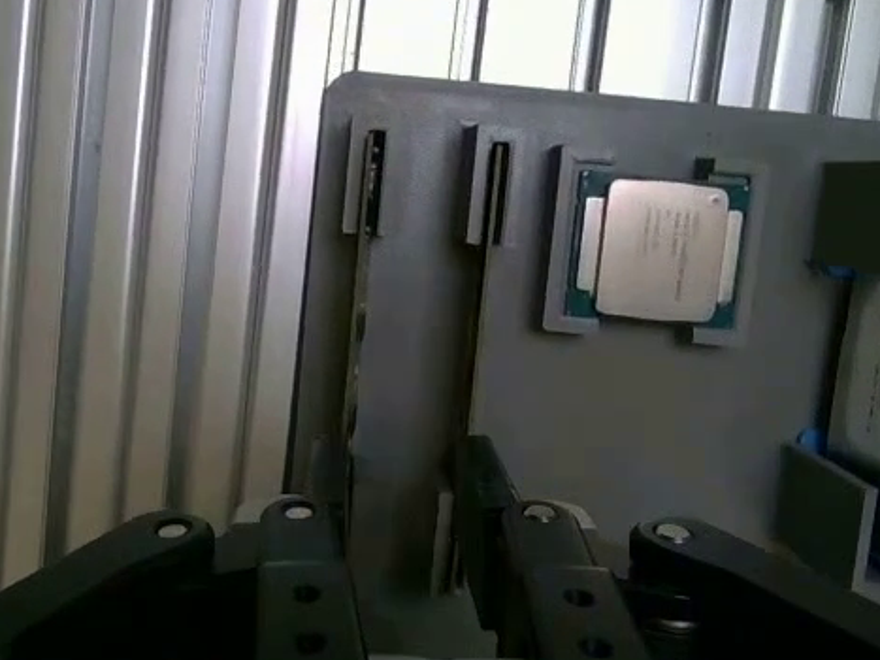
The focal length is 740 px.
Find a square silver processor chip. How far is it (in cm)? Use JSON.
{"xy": [664, 227], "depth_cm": 22.4}
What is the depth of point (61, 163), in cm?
24.5
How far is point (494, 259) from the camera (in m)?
0.24
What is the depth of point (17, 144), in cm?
24.5
